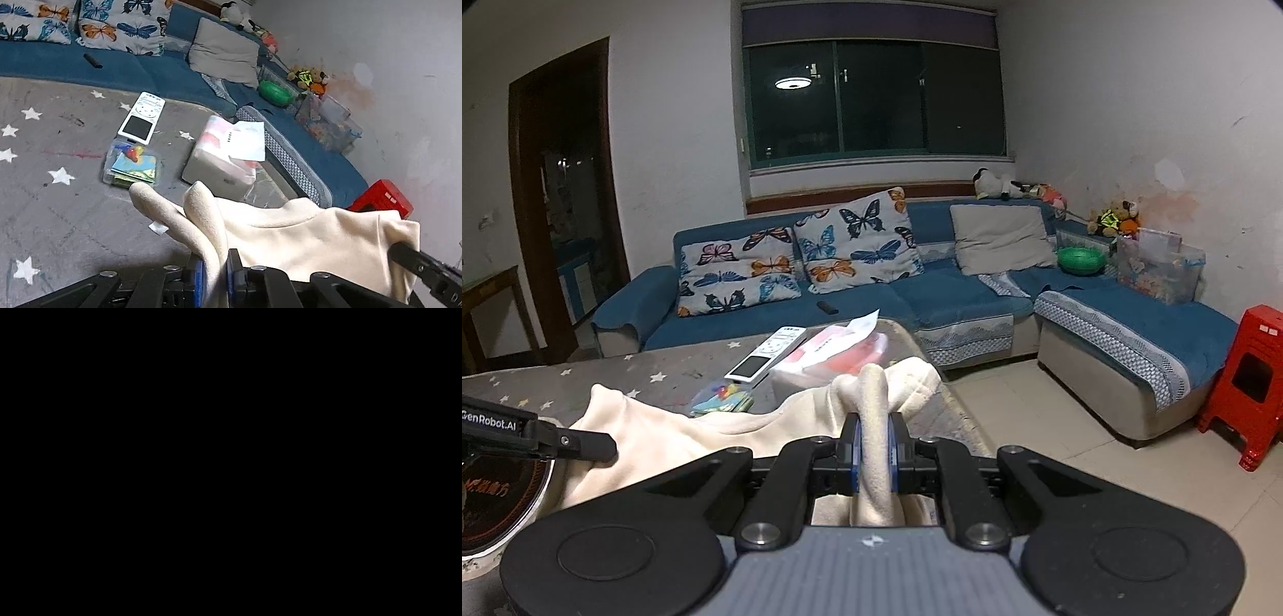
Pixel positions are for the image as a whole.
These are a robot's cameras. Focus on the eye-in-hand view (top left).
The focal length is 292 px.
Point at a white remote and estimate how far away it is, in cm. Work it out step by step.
Position in the image: (142, 117)
Edge pixels: (128, 112), (156, 124)
Size in pixels = sqrt((156 - 128)^2 + (124 - 112)^2) = 30 px
Physical size: about 4.6 cm
Depth = focal length * physical size / size in pixels = 292 * 4.6 / 30 = 44.8 cm
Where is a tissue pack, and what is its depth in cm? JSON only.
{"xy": [225, 157], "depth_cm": 36.6}
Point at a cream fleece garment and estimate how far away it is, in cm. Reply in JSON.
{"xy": [311, 242], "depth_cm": 22.7}
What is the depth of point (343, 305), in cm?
7.2
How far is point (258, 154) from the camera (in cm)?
38.5
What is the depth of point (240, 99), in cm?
182.2
